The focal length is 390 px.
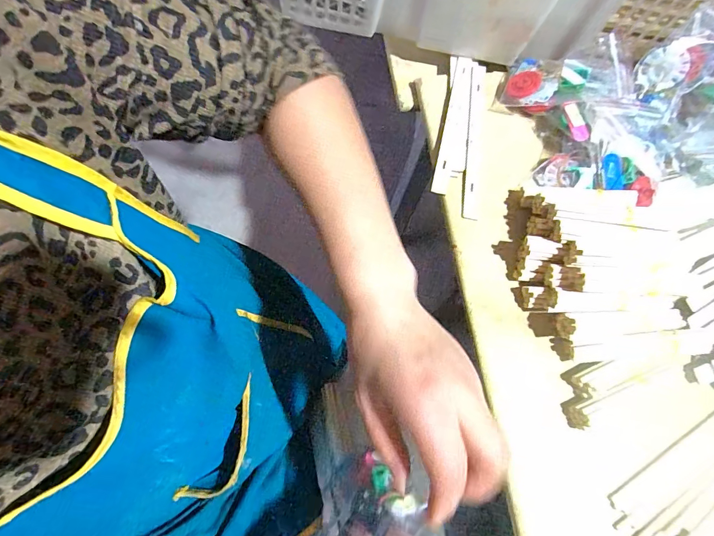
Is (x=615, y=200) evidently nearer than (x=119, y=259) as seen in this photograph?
No

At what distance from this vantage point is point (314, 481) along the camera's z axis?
15.46 inches

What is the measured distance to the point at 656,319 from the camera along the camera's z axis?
0.338 m

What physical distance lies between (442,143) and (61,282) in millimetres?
356

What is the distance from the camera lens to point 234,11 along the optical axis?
249 mm

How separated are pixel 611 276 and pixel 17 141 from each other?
1.347 ft

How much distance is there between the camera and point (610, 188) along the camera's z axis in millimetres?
393

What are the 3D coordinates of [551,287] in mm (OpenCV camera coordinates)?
(171, 18, 351)

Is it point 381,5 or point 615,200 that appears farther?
point 381,5

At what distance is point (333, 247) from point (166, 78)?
0.471 ft

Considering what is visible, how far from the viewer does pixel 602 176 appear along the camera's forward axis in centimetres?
39.7

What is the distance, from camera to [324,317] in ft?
1.649

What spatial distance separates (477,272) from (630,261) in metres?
0.124

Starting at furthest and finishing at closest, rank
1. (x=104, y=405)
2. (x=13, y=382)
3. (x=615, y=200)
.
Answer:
(x=615, y=200) > (x=104, y=405) > (x=13, y=382)

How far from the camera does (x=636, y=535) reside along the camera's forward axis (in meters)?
0.305

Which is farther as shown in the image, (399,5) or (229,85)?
(399,5)

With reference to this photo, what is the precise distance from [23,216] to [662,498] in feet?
1.544

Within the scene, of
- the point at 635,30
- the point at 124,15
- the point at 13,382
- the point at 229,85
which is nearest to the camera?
the point at 13,382

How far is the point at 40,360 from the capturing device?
0.186 m

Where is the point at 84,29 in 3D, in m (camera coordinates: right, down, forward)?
(-0.130, -0.113, 0.182)

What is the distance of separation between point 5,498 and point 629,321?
442mm

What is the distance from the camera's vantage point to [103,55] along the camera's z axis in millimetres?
193

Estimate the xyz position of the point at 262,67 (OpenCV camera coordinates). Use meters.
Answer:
(-0.065, -0.136, 0.266)
